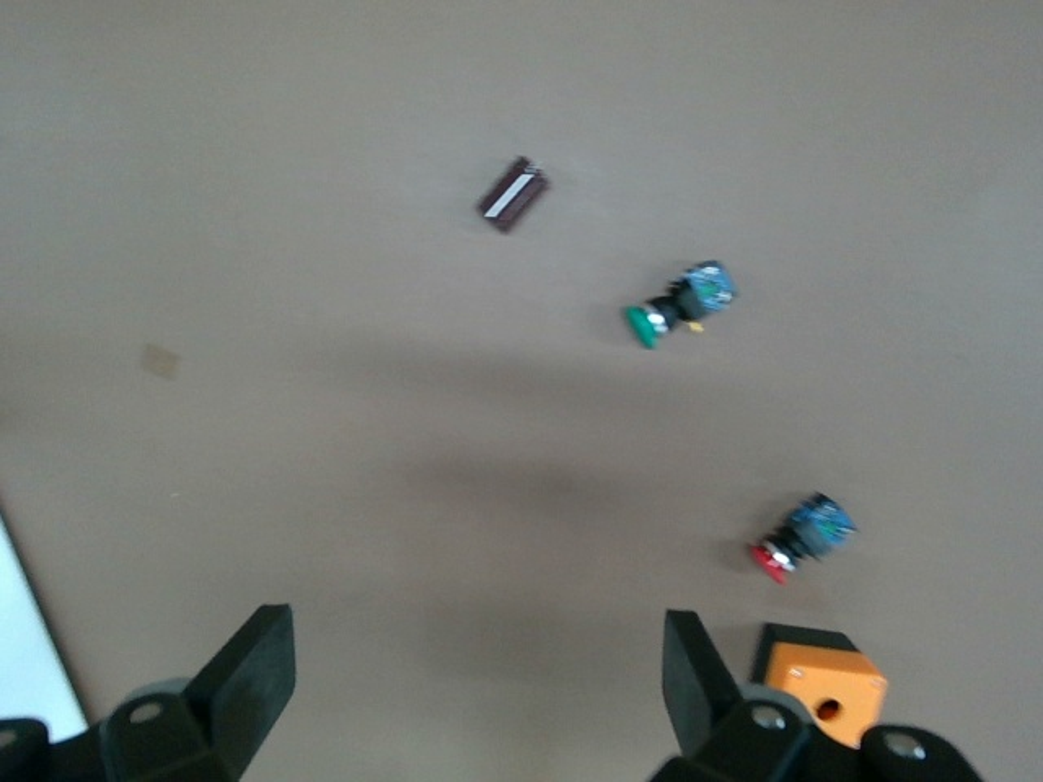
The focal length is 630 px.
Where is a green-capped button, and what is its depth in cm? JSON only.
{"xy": [682, 307], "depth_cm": 47.6}
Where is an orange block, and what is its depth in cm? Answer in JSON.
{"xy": [823, 685], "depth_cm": 49.7}
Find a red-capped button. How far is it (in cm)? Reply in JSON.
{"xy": [802, 538], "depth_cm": 51.1}
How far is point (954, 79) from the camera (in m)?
0.465
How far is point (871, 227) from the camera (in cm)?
48.6
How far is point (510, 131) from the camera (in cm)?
47.7
